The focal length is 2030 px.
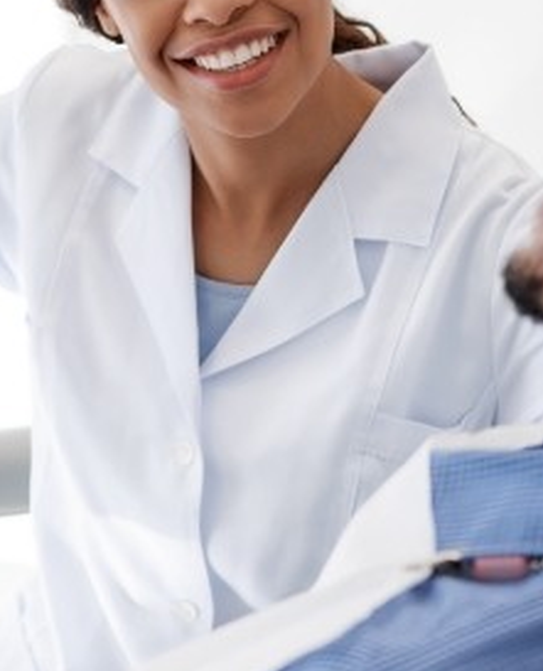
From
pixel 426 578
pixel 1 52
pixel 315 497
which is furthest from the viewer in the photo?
pixel 1 52

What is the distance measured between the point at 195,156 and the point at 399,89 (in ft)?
0.58

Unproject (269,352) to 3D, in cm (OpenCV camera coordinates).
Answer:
(0, 1, 149)

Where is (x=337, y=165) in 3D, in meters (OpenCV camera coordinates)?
(0.05, -0.13, 1.50)

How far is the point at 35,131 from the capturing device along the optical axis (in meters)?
1.61

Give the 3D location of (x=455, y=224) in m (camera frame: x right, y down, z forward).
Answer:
(0.13, -0.08, 1.45)

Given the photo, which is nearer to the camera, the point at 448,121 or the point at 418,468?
the point at 418,468

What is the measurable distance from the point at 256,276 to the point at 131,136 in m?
0.16

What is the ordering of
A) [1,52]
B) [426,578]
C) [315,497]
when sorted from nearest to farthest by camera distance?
[426,578] < [315,497] < [1,52]

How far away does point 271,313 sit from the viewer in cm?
148

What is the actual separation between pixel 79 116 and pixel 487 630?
832mm

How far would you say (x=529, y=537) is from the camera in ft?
3.11

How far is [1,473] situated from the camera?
1.57 meters

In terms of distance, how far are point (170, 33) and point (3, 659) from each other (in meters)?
0.54

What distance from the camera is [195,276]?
1554 millimetres

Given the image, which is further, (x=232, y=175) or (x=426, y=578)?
(x=232, y=175)

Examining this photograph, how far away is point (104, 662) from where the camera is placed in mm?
1584

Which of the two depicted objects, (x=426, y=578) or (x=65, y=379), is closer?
(x=426, y=578)

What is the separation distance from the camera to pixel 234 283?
155 cm

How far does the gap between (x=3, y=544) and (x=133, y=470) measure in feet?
3.62

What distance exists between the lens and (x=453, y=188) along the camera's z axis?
4.85ft

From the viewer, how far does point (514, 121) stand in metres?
2.21

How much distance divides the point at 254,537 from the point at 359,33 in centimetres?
50
